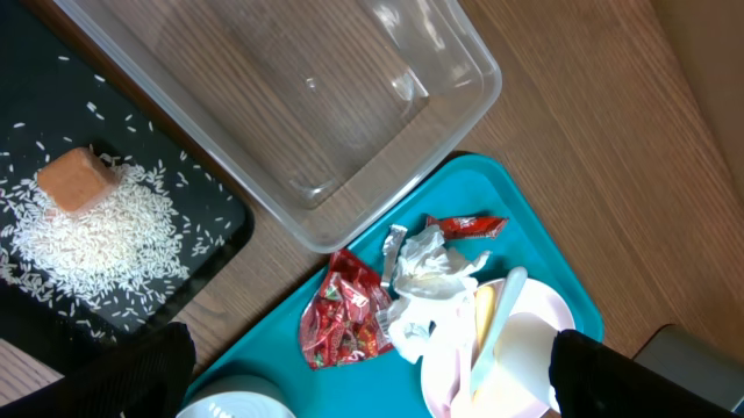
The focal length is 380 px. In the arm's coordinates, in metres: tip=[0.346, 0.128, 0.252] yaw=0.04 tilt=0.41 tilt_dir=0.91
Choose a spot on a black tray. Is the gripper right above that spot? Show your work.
Black tray: at (50, 85)
Going straight down, the gripper lands at: (304, 224)
Gap right in the picture ≈ -0.177 m
Gap up in the picture ≈ 0.096 m
Picture right, in the arm's axes = (cos(yaw), sin(yaw)) = (cos(0.04), sin(0.04)) = (0.999, 0.040)
Picture up, in the arm's axes = (-sin(yaw), cos(yaw)) = (-0.040, 0.999)
Move = gap right × picture right + gap up × picture up = -0.177 × (0.999, 0.040) + 0.096 × (-0.040, 0.999) = (-0.181, 0.089) m
New position = tip + move = (0.346, 0.128) + (-0.181, 0.089) = (0.165, 0.217) m
Length of the move = √((-0.181)² + 0.089²) = 0.202 m
Lined up (within 0.02 m)? 0.202 ≥ 0.02, so no
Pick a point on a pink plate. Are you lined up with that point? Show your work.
Pink plate: at (507, 401)
Going straight down, the gripper lands at: (304, 224)
Gap right in the picture ≈ 0.230 m
Gap up in the picture ≈ -0.225 m
Picture right, in the arm's axes = (cos(yaw), sin(yaw)) = (cos(0.04), sin(0.04)) = (0.999, 0.040)
Picture up, in the arm's axes = (-sin(yaw), cos(yaw)) = (-0.040, 0.999)
Move = gap right × picture right + gap up × picture up = 0.230 × (0.999, 0.040) + (-0.225) × (-0.040, 0.999) = (0.239, -0.216) m
New position = tip + move = (0.346, 0.128) + (0.239, -0.216) = (0.585, -0.088) m
Length of the move = √(0.239² + (-0.216)²) = 0.322 m
Lined up (within 0.02 m)? 0.322 ≥ 0.02, so no
